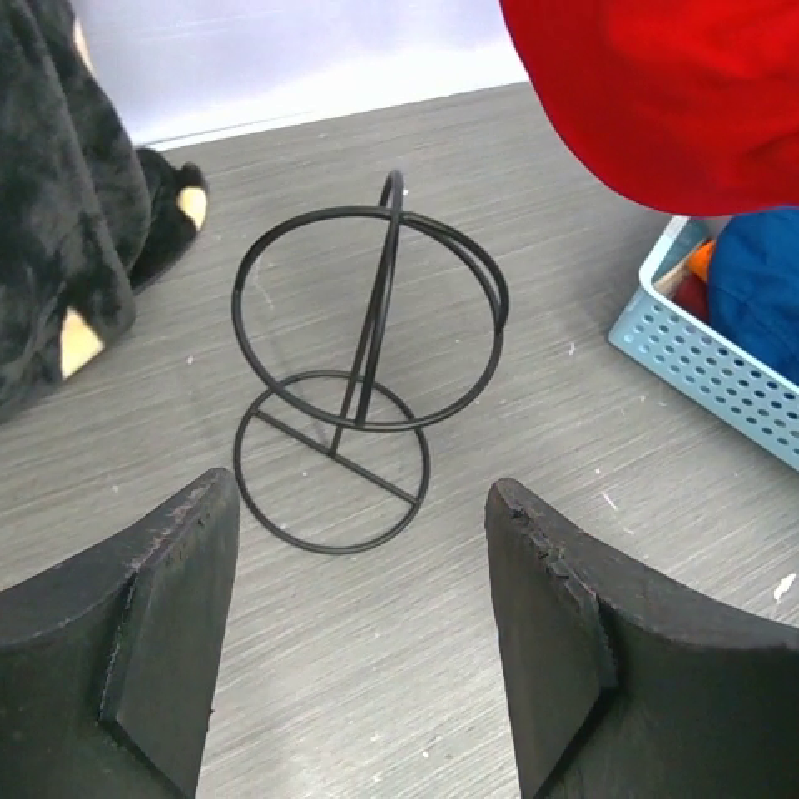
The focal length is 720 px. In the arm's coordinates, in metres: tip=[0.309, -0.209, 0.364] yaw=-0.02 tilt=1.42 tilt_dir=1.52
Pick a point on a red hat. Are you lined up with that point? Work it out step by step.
Red hat: pixel (779, 85)
Going straight down, the gripper lands at: (262, 720)
Gap right in the picture: about 0.120 m
Gap up in the picture: about 0.125 m
Picture right, in the arm's axes = (cos(yaw), sin(yaw)) = (cos(-0.02), sin(-0.02)) = (1.000, -0.020)
Picture up, in the arm's axes = (-sin(yaw), cos(yaw)) = (0.020, 1.000)
Move = gap right * picture right + gap up * picture up = 0.120 * (1.000, -0.020) + 0.125 * (0.020, 1.000) = (0.122, 0.123) m
Target = tip + move = (0.309, -0.209) + (0.122, 0.123) = (0.431, -0.086) m
Distance to move = sqrt(0.122^2 + 0.123^2) = 0.173 m
Lined up (within 0.02 m)? 0.173 >= 0.02, so no
